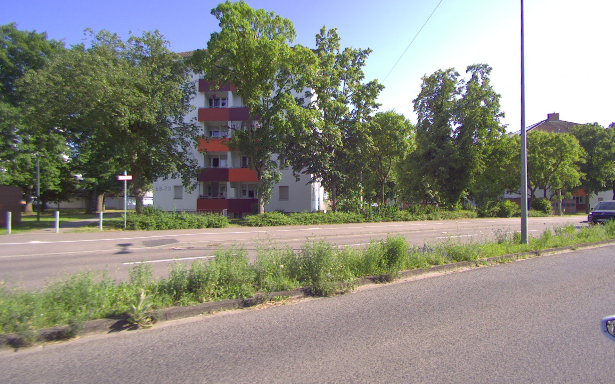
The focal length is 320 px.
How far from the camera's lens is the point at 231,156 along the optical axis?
2929cm

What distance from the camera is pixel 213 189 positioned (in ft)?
98.1

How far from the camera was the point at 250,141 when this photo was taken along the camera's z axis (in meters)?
19.4

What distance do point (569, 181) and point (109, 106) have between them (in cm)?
4671

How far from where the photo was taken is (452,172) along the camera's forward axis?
2870cm

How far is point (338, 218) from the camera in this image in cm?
2163

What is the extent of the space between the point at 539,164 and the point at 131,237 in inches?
1440

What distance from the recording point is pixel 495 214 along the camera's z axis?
106 ft

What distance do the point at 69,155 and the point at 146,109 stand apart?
39.8 meters

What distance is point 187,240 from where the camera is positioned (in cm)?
1166

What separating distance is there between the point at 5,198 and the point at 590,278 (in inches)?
1015

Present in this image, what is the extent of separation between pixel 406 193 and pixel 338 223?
100 ft

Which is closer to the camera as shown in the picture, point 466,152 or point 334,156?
point 334,156

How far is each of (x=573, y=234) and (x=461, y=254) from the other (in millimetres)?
7701

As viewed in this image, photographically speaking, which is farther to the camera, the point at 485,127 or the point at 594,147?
the point at 594,147

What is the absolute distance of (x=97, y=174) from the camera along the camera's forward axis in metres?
45.9

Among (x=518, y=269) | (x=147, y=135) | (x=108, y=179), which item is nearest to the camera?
(x=518, y=269)

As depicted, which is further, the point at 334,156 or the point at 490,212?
the point at 490,212

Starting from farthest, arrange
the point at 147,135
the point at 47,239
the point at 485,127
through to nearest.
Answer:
1. the point at 485,127
2. the point at 147,135
3. the point at 47,239

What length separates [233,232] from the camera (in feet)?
46.1

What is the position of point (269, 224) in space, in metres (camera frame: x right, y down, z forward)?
(-2.30, 1.67, 18.04)

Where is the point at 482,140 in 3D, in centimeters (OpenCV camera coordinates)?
(1514, -451, 2764)

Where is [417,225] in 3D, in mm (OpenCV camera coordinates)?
(6351, 1793, 18640)
